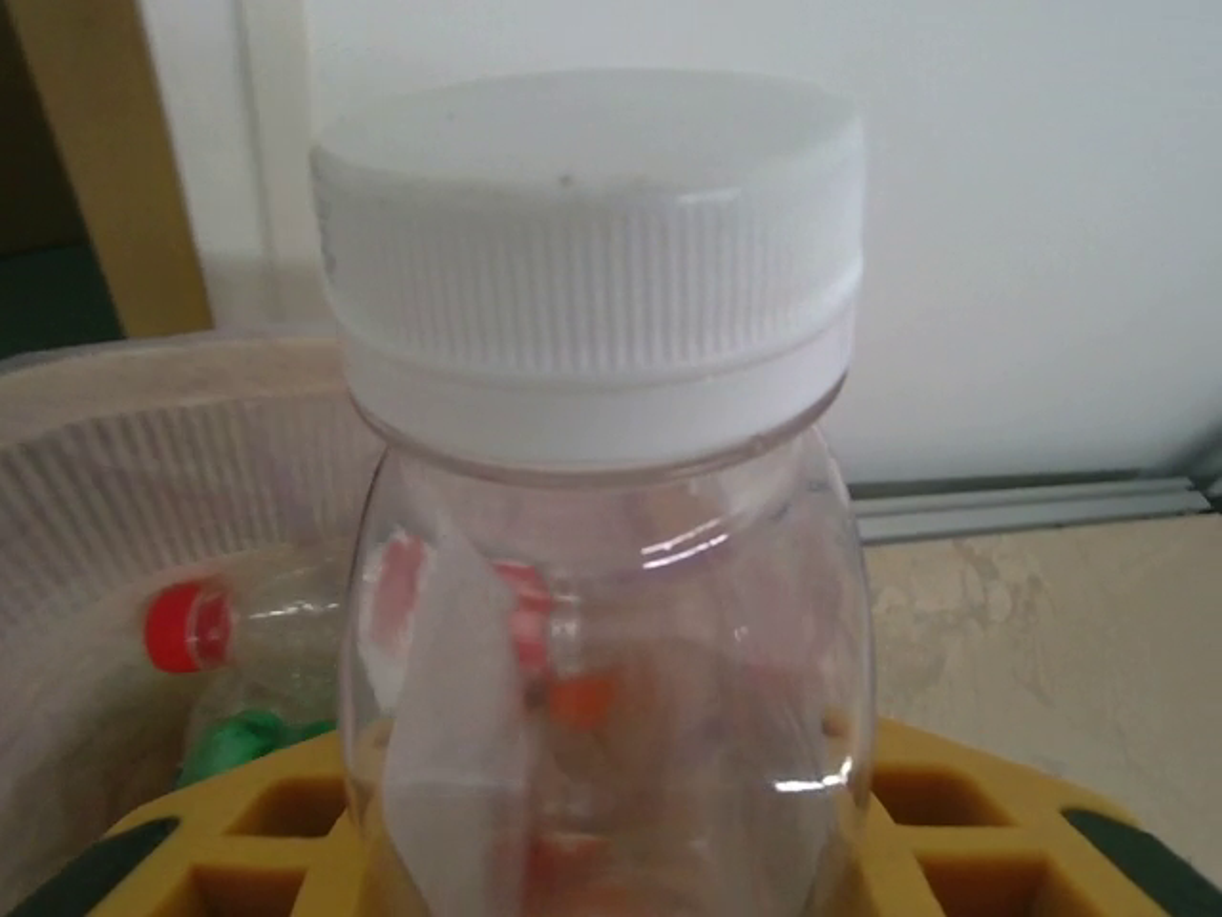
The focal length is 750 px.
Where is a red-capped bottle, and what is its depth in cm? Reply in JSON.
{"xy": [191, 627], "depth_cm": 27.6}
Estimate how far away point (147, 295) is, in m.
0.410
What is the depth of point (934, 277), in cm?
53.2
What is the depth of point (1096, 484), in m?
0.819
